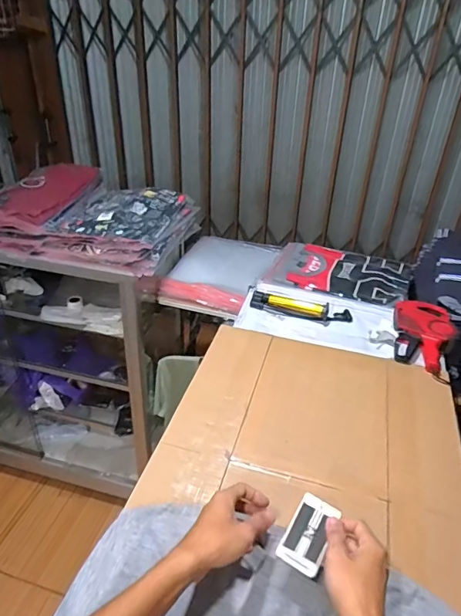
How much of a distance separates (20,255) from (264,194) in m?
1.360

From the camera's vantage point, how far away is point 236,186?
7.407 ft

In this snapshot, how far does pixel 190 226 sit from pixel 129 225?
265 mm

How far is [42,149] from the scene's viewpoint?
251.7 centimetres

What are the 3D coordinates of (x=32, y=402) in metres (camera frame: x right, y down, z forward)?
(-0.697, 0.333, 1.565)

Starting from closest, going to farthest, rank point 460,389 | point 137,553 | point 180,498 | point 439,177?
point 137,553, point 180,498, point 460,389, point 439,177

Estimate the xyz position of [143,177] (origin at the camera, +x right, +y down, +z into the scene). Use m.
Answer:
(-0.480, -0.713, 2.434)

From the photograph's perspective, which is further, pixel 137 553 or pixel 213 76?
pixel 213 76

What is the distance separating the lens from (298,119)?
2015 mm

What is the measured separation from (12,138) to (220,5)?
1.351 m

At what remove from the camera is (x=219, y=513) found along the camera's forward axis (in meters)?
0.522

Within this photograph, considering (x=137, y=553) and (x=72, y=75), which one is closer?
(x=137, y=553)

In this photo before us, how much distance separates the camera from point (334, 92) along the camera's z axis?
6.295 feet

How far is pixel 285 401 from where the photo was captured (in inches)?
33.78

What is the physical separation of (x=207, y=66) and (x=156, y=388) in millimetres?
1479

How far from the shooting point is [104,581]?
56.9cm

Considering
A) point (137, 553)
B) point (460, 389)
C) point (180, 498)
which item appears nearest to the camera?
point (137, 553)

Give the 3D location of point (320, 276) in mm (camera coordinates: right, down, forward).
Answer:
(253, -88, 1251)

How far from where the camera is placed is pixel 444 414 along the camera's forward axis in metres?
0.825

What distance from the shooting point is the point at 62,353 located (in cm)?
173.9

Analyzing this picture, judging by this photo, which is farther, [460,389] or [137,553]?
[460,389]

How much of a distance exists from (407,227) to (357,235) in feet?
0.764

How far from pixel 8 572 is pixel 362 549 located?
4.841ft
